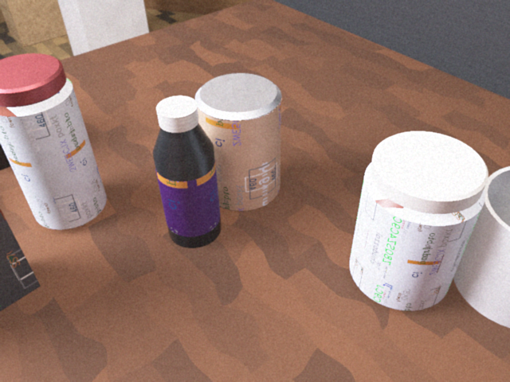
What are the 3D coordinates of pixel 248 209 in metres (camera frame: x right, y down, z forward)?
(-0.006, 0.018, 0.446)

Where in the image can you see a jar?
(416, 218)

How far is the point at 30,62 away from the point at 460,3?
530mm

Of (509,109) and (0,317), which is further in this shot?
(509,109)

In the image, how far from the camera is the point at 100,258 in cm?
41.2

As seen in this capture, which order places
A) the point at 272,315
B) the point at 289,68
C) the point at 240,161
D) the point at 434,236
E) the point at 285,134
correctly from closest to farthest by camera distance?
1. the point at 434,236
2. the point at 272,315
3. the point at 240,161
4. the point at 285,134
5. the point at 289,68

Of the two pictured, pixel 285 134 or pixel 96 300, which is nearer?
pixel 96 300

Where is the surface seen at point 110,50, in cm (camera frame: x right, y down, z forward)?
(-21.9, -21.3, 72.0)

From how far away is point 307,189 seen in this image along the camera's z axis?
1.559 feet

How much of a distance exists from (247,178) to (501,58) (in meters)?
0.41

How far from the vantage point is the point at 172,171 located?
1.187 ft

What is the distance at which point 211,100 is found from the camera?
1.293ft

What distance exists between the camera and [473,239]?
0.35 meters

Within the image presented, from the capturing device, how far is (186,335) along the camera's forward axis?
1.163ft

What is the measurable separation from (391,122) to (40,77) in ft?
1.25

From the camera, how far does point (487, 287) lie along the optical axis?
348mm

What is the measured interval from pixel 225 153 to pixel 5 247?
0.18 m

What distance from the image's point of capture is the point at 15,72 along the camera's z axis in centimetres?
36.0
